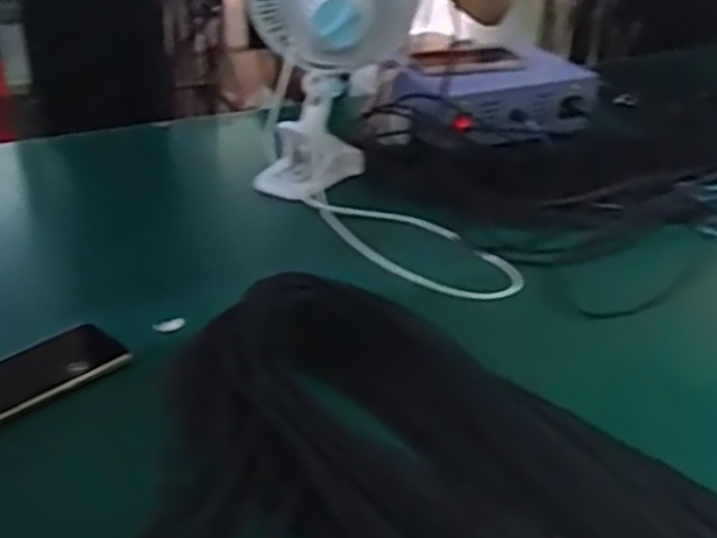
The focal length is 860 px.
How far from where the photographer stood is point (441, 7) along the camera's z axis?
1.74 meters

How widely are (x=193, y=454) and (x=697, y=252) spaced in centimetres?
60.9

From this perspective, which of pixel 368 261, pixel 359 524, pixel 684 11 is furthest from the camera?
pixel 684 11

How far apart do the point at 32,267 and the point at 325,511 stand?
3.336 ft

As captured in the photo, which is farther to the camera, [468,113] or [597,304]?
[468,113]

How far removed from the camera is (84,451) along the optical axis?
0.63 meters

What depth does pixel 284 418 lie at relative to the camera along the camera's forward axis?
62.1 cm

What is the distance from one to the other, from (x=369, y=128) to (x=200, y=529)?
28.35 inches

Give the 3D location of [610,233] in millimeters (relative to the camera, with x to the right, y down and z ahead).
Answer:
(272, -38, 928)

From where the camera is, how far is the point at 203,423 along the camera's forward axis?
63.0 centimetres

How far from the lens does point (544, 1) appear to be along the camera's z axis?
1.69 metres

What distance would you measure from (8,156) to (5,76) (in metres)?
1.60

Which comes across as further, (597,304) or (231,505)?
(597,304)

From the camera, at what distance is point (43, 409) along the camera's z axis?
0.68 meters

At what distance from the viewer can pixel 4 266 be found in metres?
1.41

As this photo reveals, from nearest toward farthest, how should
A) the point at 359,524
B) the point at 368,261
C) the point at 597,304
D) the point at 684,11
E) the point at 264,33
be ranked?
1. the point at 359,524
2. the point at 597,304
3. the point at 368,261
4. the point at 264,33
5. the point at 684,11

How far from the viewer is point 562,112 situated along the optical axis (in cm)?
123.9

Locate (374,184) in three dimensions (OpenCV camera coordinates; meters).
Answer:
(0.020, -0.108, 1.094)

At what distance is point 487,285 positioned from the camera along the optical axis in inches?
34.02

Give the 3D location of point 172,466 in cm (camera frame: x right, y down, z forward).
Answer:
(-13.1, 13.9, 60.5)

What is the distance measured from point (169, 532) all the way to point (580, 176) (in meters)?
0.79

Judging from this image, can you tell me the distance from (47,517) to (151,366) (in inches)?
6.61

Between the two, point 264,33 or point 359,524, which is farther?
point 264,33
